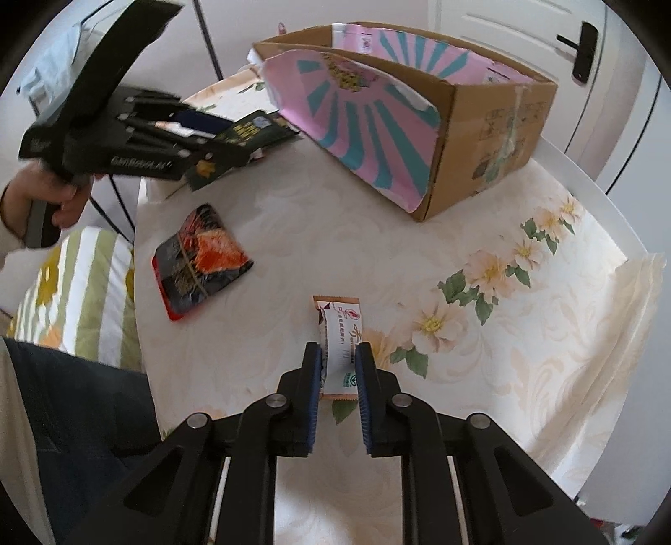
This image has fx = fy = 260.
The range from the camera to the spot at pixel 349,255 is 161 mm.
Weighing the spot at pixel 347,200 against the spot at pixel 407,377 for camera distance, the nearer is the spot at pixel 407,377.
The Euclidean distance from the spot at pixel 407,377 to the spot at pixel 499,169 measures 175 mm.
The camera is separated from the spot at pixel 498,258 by 151 mm.
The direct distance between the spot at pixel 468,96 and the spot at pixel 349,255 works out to 117 mm.
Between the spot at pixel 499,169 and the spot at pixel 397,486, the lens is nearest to the spot at pixel 397,486.
